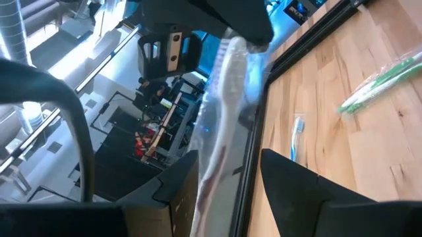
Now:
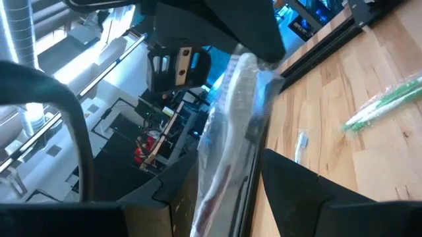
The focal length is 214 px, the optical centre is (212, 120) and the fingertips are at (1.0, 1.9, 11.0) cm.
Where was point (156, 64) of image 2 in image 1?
[147, 51]
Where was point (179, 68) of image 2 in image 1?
[171, 54]
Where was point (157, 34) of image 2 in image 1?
[147, 20]
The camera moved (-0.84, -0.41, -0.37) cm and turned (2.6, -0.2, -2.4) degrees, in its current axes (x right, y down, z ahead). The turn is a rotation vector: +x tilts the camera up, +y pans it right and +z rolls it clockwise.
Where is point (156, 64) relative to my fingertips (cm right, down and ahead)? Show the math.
In image 1: (147, 51)
Lens distortion: small, but the point shifts too little to triangulate reliably
Depth by eye ≈ 17.0 cm
Right of the camera = (x - centre x) · depth / focal length = (156 - 212) · 17.0 / 214 = -4.4 cm
Down from the camera = (y - centre y) · depth / focal length = (64 - 120) · 17.0 / 214 = -4.4 cm
From the fingertips = (right, down, depth) - fingertips = (-4.4, -4.4, 17.0) - (1.0, 1.9, 11.0) = (-5.4, -6.3, 6.0) cm
Would the fingertips close on that exact spot? no
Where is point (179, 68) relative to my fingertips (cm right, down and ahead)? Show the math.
In image 1: (171, 54)
Lens distortion: small
Without the rotation = (171, 54) rotated by (-2.6, 0.2, 2.4) degrees = (175, 63)
Disparity in y = 63 - 68 = -5 px, too small to triangulate
Depth by eye ≈ 17.4 cm
Right of the camera = (x - centre x) · depth / focal length = (179 - 212) · 17.4 / 214 = -2.7 cm
Down from the camera = (y - centre y) · depth / focal length = (68 - 120) · 17.4 / 214 = -4.2 cm
From the fingertips = (right, down, depth) - fingertips = (-2.7, -4.2, 17.4) - (1.0, 1.9, 11.0) = (-3.7, -6.1, 6.4) cm
Would the fingertips close on that exact spot? no
